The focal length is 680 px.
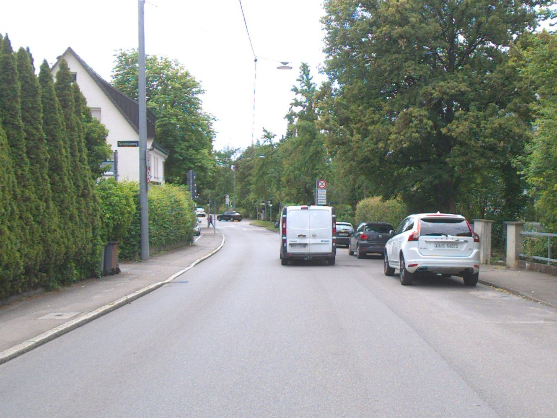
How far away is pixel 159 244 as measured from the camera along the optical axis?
28.2 meters

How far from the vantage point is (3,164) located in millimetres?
11980

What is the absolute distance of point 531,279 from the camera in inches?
628

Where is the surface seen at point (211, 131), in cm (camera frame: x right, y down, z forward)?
(-614, -675, 6305)

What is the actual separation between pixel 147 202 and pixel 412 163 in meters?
11.7

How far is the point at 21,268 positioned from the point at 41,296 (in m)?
1.77

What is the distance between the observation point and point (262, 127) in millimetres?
72571

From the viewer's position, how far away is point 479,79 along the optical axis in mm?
28987

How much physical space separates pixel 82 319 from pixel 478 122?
1803 cm

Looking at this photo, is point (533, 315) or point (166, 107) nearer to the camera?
point (533, 315)

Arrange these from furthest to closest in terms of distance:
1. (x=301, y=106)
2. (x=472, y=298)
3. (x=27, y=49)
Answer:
(x=301, y=106) → (x=27, y=49) → (x=472, y=298)

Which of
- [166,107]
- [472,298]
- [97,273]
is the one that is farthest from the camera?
[166,107]

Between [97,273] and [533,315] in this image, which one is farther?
[97,273]

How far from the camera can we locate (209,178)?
207 ft

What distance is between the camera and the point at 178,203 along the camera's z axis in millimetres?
33102

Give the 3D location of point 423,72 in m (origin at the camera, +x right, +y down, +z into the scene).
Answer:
(5.62, -5.04, 25.97)

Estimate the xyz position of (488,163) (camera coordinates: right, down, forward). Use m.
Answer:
(9.05, -1.89, 28.65)

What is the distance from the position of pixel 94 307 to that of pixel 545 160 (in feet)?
34.4

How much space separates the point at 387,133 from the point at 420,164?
13.3ft

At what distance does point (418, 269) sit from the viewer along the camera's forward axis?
16.2m

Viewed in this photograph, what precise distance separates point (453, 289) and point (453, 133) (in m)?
10.3

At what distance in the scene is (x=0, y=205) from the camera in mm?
11374

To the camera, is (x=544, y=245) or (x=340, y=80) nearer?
(x=544, y=245)
